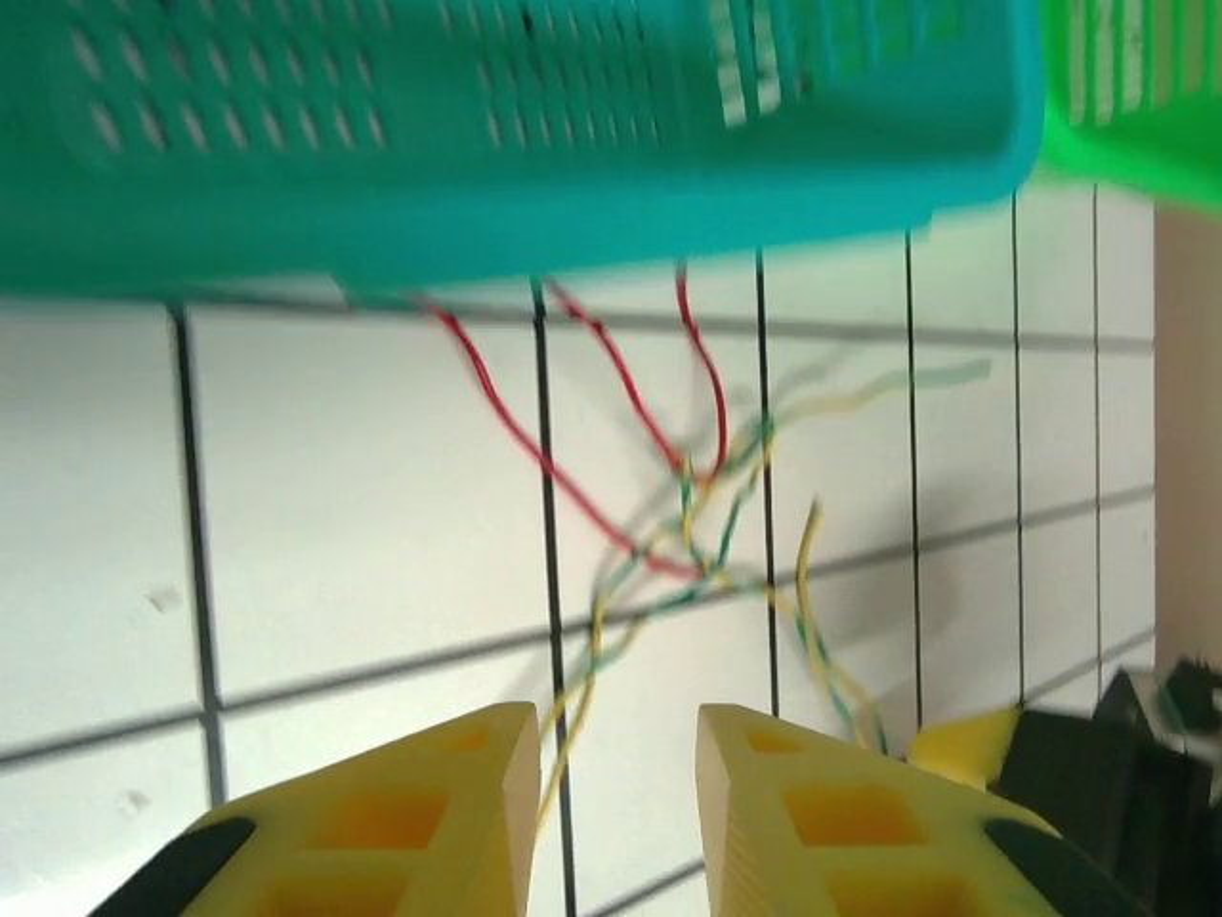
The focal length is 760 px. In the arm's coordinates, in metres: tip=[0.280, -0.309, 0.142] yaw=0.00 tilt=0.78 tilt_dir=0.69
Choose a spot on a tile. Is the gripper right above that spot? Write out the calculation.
Tile: at (96, 574)
Going straight down, the gripper lands at: (311, 593)
Error right in the picture ≈ -0.048 m
Error up in the picture ≈ 0.009 m
Picture right, in the arm's axes = (cos(yaw), sin(yaw)) = (cos(0.00), sin(0.00)) = (1.000, 0.000)
Picture up, in the arm's axes = (-sin(yaw), cos(yaw)) = (0.000, 1.000)
Move = error right · picture right + error up · picture up = -0.048 · (1.000, 0.000) + 0.009 · (0.000, 1.000) = (-0.048, 0.009) m
New position = tip + move = (0.280, -0.309) + (-0.048, 0.009) = (0.232, -0.300) m
Length of the move = √((-0.048)² + 0.009²) = 0.049 m
Lined up (within 0.02 m)? 0.049 ≥ 0.02, so no
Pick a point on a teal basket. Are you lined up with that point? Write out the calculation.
Teal basket: at (197, 144)
Going straight down, the gripper lands at: (311, 593)
Error right in the picture ≈ -0.028 m
Error up in the picture ≈ 0.111 m
Picture right, in the arm's axes = (cos(yaw), sin(yaw)) = (cos(0.00), sin(0.00)) = (1.000, 0.000)
Picture up, in the arm's axes = (-sin(yaw), cos(yaw)) = (0.000, 1.000)
Move = error right · picture right + error up · picture up = -0.028 · (1.000, 0.000) + 0.111 · (0.000, 1.000) = (-0.028, 0.111) m
New position = tip + move = (0.280, -0.309) + (-0.028, 0.111) = (0.252, -0.198) m
Length of the move = √((-0.028)² + 0.111²) = 0.114 m
Lined up (within 0.02 m)? 0.114 ≥ 0.02, so no
